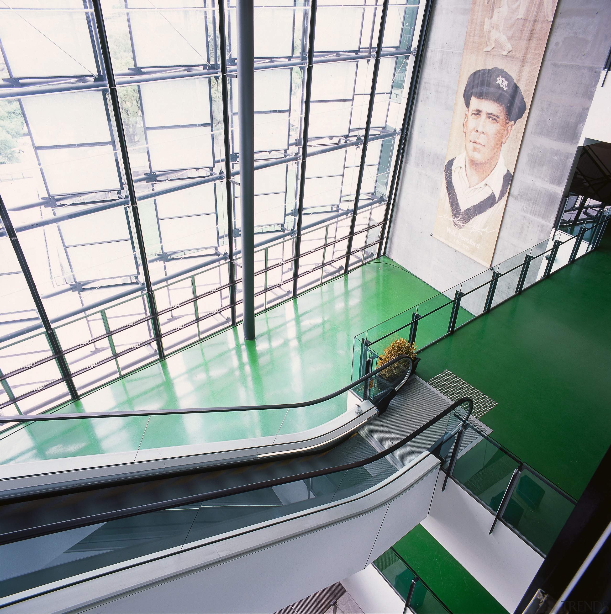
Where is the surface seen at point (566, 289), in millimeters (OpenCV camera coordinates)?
(5141, -346, 9141)

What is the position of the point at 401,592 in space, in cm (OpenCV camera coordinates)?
(171, 508, 824)

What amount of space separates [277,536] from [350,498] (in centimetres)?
104

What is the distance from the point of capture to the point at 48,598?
10.7 feet

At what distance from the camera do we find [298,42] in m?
10.0

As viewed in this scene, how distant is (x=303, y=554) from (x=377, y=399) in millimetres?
2873

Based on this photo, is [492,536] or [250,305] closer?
[492,536]

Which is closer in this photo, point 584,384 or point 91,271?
point 584,384

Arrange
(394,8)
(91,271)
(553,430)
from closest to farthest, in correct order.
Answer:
(553,430) < (91,271) < (394,8)

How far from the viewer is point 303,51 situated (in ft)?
33.3

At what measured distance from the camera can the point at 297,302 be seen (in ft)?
43.2

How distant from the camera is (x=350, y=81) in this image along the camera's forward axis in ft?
37.0

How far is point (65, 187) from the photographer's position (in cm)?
845

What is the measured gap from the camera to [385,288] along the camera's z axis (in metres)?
13.8

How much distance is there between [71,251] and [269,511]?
684 centimetres

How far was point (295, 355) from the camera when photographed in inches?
449

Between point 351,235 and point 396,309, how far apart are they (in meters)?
2.57

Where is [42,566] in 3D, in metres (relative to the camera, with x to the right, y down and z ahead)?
(-1.93, 1.91, 3.40)

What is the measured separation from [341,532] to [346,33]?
1037 cm

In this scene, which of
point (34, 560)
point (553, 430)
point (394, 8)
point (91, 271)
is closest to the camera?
point (34, 560)

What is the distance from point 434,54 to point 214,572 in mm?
12556

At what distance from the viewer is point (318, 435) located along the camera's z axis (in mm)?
6648
